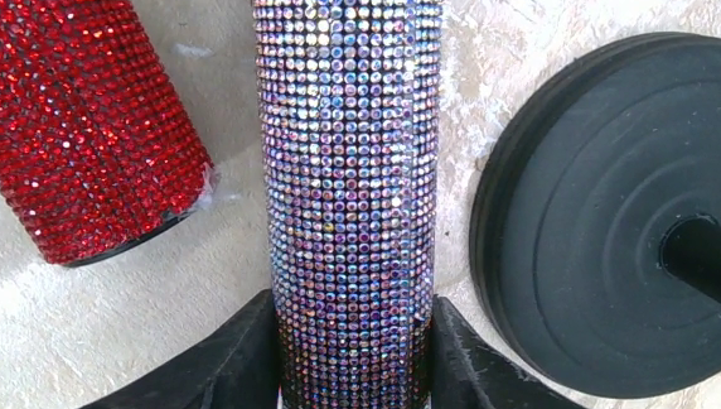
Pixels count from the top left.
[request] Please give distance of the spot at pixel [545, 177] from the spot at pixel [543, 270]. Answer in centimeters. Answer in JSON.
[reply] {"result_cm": 2.6}
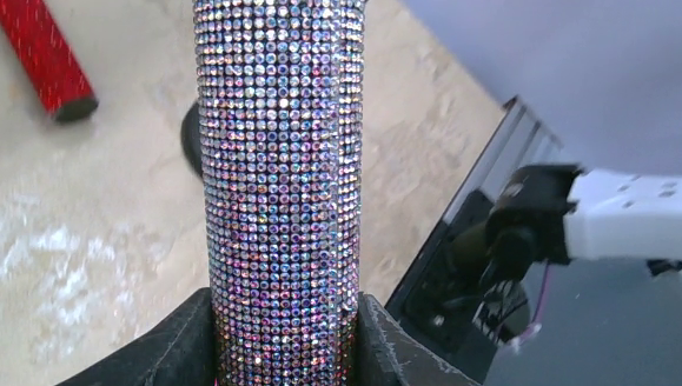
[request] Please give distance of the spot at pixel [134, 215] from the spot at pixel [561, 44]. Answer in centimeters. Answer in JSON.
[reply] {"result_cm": 54.9}
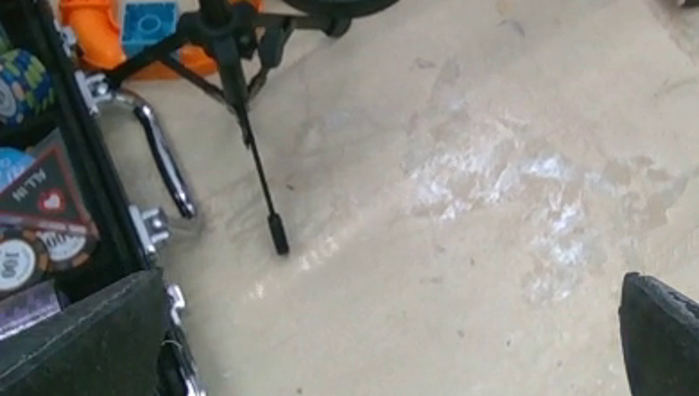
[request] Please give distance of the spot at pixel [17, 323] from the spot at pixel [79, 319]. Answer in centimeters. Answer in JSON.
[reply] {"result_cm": 29.3}
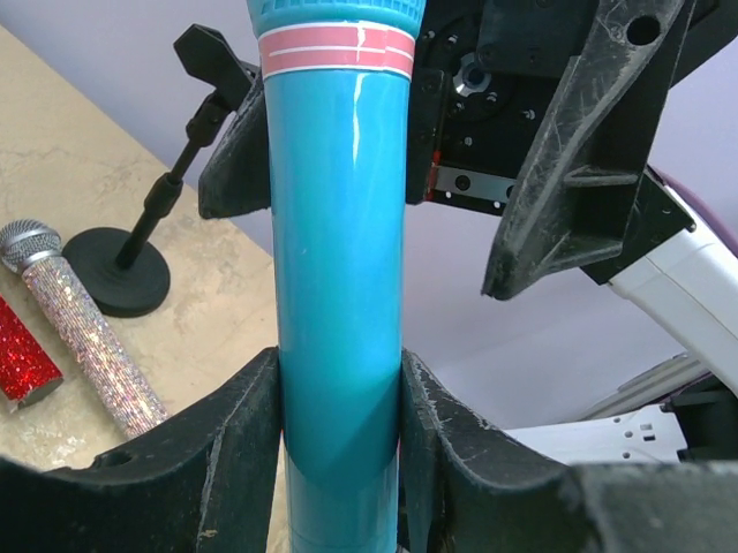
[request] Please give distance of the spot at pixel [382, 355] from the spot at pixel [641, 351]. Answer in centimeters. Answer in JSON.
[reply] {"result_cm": 66.4}
